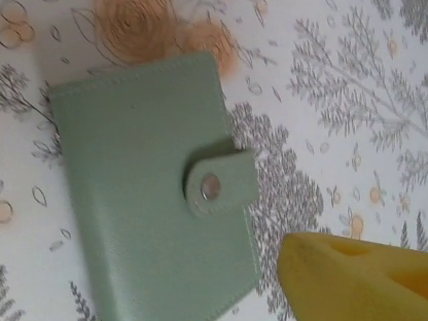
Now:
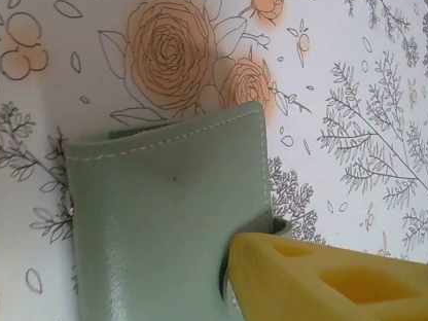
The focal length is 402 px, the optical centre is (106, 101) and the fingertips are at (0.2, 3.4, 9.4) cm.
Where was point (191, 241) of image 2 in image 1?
[153, 156]
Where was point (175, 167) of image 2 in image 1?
[133, 99]
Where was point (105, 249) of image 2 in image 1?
[82, 161]
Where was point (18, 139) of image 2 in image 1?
[16, 90]
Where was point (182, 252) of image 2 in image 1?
[146, 165]
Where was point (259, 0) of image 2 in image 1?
out of view
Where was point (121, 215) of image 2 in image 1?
[91, 135]
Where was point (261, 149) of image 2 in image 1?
[215, 87]
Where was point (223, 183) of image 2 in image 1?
[177, 113]
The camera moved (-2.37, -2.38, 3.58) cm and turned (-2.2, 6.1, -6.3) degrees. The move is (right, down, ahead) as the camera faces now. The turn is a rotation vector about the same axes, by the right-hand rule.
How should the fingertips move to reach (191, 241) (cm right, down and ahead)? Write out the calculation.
In image 1: (153, 156)
Lens distortion: small
With the camera's turn undone = (153, 156) rotated by (2.2, -6.1, 6.3) degrees = (105, 143)
Parallax in y = 143 - 241 = -98 px
Pixels from centre = 143 - 101 = 42 px
Depth = (focal length × move down - pixels from centre × move ahead) / parallax = (402 × (-2.38) - 42 × 3.58) / (-98) = (-956.76 - 150.36) / (-98) = -1107.12 / (-98) = 11.3 cm
Right of the camera = (x - centre x) × depth / focal length = (191 - 106) × 11.3 / 402 = 2.4 cm
Down from the camera = (y - centre y) × depth / focal length = (241 - 101) × 11.3 / 402 = 3.9 cm
From the fingertips = (right, down, depth) - fingertips = (2.4, 3.9, 11.3) - (0.2, 3.4, 9.4) = (2.2, 0.5, 1.9) cm
Between the fingers? no
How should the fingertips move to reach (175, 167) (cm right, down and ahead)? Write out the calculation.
In image 1: (133, 99)
Lens distortion: small
With the camera's turn undone = (133, 99) rotated by (2.2, -6.1, 6.3) degrees = (91, 84)
Parallax in x = 91 - 175 = -84 px
Pixels from centre = 91 - 106 = -15 px
Depth = (focal length × move right - pixels from centre × move ahead) / parallax = (402 × (-2.37) - (-15) × 3.58) / (-84) = (-952.74 - (-53.7)) / (-84) = -899.04 / (-84) = 10.7 cm
Right of the camera = (x - centre x) × depth / focal length = (175 - 106) × 10.7 / 402 = 1.8 cm
Down from the camera = (y - centre y) × depth / focal length = (167 - 101) × 10.7 / 402 = 1.8 cm
From the fingertips = (right, down, depth) - fingertips = (1.8, 1.8, 10.7) - (0.2, 3.4, 9.4) = (1.6, -1.6, 1.3) cm
Between the fingers? no
